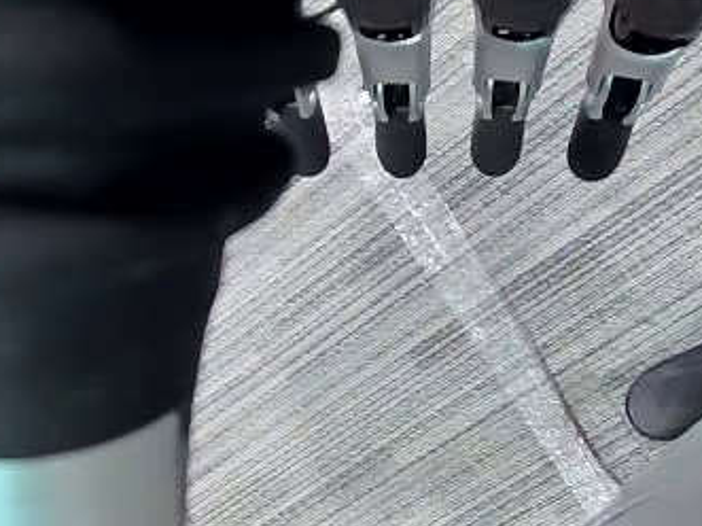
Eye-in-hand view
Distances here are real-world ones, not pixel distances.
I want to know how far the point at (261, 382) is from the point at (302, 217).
181 mm.

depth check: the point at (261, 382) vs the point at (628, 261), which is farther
The point at (261, 382).

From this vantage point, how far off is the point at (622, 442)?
562 mm.

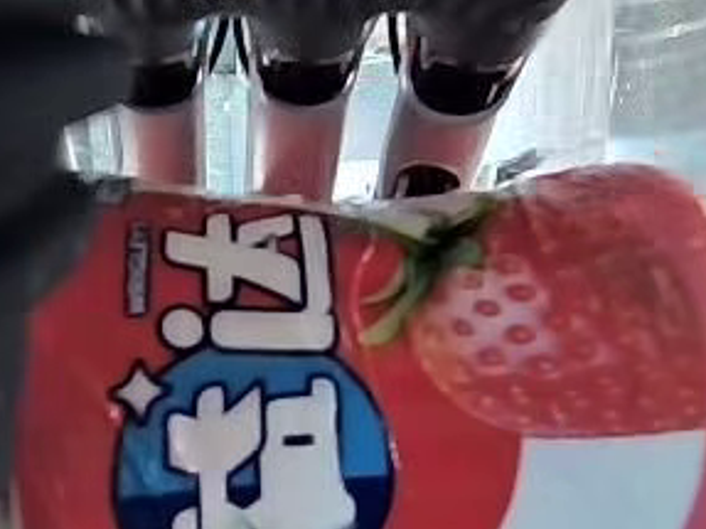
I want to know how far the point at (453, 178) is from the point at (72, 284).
88 mm.

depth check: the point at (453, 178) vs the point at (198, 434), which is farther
The point at (453, 178).

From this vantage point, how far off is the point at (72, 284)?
82 mm.

